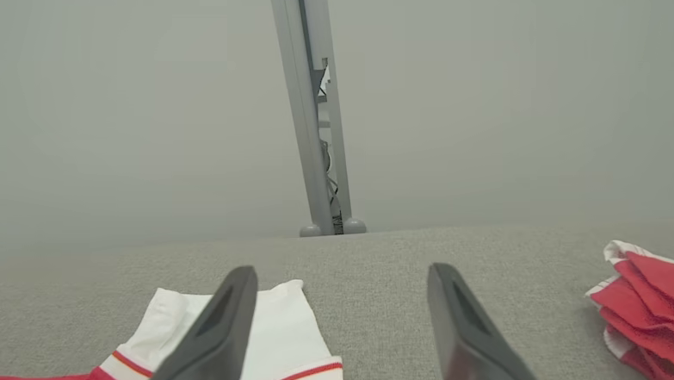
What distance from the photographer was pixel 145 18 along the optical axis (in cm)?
61.7

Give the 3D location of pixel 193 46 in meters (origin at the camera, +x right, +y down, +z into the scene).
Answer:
(-0.204, -0.201, 0.629)

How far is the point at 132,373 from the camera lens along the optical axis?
0.237 meters

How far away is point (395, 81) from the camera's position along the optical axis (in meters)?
0.634

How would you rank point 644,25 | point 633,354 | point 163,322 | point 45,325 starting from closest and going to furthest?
point 633,354 < point 163,322 < point 45,325 < point 644,25

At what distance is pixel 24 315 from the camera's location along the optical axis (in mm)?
346

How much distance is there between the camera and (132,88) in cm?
65.0

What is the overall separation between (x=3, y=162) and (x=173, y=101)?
31.3 cm

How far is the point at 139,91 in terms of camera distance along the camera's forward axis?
2.136 feet

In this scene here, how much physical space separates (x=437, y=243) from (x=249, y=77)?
15.62 inches

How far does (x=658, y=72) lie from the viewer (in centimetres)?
58.7

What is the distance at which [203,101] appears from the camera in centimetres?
65.4

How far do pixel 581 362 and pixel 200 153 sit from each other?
593mm

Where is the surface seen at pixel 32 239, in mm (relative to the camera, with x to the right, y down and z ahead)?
(-541, 87, 741)

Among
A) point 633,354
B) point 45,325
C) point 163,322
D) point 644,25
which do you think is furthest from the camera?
point 644,25

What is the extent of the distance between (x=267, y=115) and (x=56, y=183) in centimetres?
37.6

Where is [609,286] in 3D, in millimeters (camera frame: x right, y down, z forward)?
(170, 60, 257)

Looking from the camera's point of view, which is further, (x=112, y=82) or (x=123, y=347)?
(x=112, y=82)

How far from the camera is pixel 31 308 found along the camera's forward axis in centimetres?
35.6

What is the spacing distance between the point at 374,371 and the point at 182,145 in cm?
54.2

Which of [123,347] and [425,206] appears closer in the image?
[123,347]

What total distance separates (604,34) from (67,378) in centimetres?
69.9

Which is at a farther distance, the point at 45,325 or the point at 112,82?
the point at 112,82
